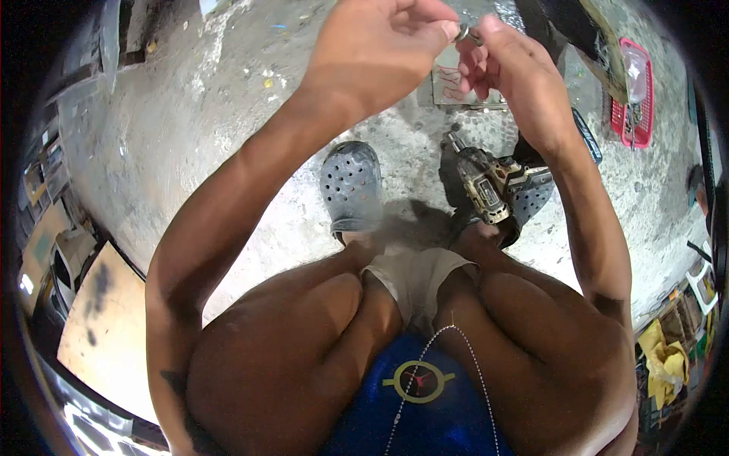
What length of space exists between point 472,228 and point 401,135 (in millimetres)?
214

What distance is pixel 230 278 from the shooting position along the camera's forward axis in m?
0.80

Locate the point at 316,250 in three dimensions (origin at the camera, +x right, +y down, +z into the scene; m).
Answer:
(-0.150, 0.028, 0.606)

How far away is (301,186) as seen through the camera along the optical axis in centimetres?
47.1

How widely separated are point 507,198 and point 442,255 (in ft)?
0.46

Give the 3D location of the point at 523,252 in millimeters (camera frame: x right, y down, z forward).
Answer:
(389, 34, 516)

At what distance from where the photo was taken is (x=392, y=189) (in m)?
0.45

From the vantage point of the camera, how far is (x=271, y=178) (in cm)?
14.1

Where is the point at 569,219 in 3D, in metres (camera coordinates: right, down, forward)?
(0.220, -0.023, 0.191)

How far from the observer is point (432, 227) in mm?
503

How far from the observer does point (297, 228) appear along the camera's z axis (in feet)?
1.82

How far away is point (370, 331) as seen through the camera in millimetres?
230

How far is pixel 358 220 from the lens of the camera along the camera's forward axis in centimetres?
41.0

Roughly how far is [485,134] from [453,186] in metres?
0.12

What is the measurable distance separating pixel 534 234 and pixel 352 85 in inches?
21.42

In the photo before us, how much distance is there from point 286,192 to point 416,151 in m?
0.29

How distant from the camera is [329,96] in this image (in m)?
0.11

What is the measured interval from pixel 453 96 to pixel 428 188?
0.19m
